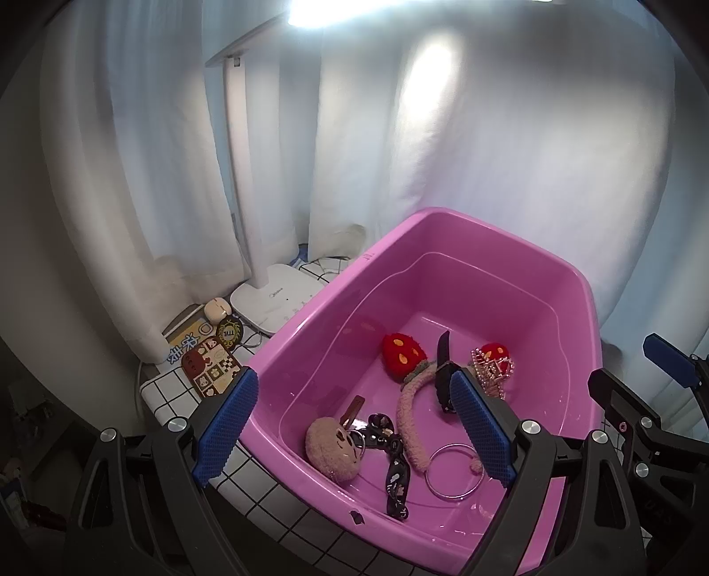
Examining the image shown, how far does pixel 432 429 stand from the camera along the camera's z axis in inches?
12.23

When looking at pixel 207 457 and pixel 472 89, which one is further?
pixel 472 89

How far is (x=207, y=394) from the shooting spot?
0.32 m

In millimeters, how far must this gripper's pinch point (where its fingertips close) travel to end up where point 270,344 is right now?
77

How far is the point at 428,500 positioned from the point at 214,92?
0.56 metres

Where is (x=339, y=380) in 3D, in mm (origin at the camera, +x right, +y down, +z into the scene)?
(-17, 93, 293)

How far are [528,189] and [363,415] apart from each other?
1.231 ft

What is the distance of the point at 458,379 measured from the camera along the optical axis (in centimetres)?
10.1

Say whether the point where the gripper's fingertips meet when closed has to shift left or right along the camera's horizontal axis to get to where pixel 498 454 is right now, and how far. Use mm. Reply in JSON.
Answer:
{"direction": "right", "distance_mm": 44}

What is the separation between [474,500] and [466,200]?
0.40 m

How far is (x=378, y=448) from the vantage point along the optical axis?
29.1 centimetres

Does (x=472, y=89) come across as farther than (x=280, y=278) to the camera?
No

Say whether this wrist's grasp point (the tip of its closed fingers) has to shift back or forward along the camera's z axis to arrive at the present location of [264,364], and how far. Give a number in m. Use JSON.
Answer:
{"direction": "forward", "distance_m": 0.038}

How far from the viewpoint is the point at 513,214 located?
32.7cm

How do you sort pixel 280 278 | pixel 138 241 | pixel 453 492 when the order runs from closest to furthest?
pixel 453 492 < pixel 138 241 < pixel 280 278

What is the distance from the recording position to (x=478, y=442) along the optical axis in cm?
7.9

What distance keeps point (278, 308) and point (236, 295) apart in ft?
0.28

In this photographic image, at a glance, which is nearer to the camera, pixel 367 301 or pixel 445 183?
pixel 367 301

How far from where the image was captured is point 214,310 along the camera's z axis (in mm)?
423

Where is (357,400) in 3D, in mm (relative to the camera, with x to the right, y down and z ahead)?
(3, 137, 340)

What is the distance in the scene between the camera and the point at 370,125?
352mm

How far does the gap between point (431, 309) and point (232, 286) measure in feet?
1.15

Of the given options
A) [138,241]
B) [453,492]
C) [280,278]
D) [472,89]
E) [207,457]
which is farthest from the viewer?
[280,278]

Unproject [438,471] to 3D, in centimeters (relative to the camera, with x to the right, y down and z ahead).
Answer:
(10.1, 21.3, 27.0)

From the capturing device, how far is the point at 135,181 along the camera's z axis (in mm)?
264

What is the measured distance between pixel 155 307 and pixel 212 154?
0.28 metres

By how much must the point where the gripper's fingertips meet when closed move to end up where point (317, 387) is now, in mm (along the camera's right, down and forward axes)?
(-36, 52, 116)
